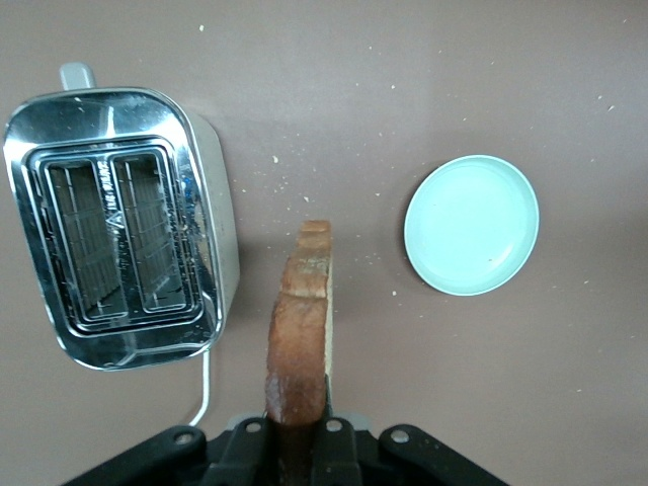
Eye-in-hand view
camera depth of the blue plate: 55.9 centimeters
the blue plate width estimate: 19.9 centimeters
